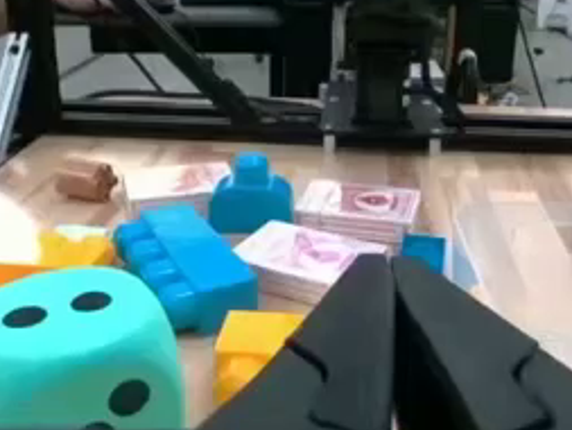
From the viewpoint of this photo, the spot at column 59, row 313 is 31.8 cm away.
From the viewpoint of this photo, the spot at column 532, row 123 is 79.0 cm away.
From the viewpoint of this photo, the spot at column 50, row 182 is 66.4 cm away.
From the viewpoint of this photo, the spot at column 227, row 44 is 117.5 cm away.
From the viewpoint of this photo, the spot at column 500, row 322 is 8.2 cm away.
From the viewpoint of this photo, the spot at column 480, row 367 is 7.1 cm away.
